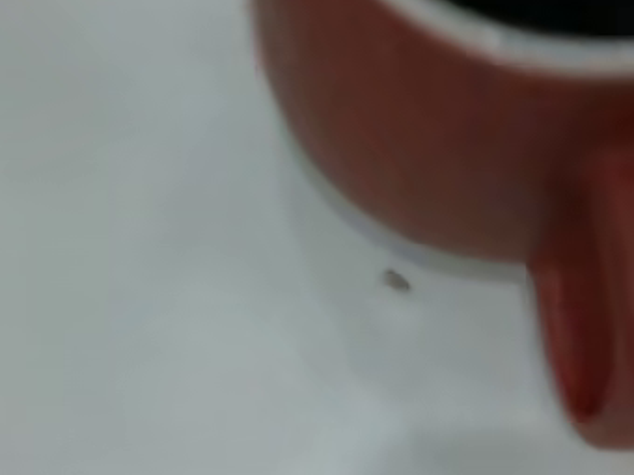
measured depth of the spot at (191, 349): 24 cm
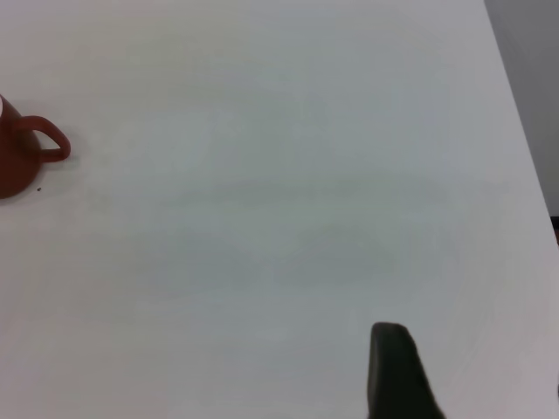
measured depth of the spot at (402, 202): 56 cm
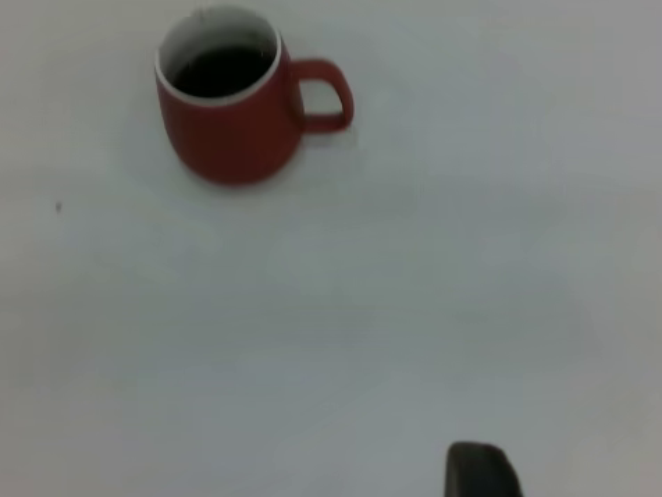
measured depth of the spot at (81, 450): 49 cm
